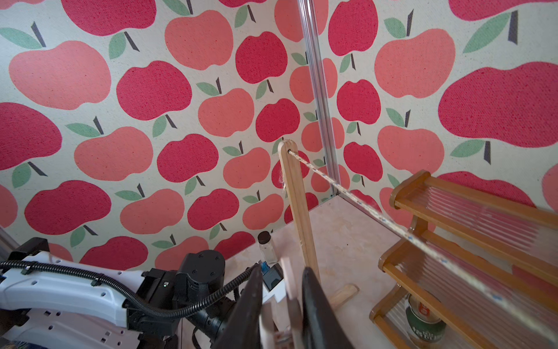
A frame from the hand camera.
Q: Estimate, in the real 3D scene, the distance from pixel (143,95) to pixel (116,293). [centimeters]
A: 47.7 cm.
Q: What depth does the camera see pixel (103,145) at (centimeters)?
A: 55.5 cm.
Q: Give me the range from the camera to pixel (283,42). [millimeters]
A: 668 mm.
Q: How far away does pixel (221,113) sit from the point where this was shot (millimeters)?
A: 653 mm.
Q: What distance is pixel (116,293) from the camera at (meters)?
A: 0.285 m.
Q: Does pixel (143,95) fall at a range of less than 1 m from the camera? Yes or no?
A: Yes.
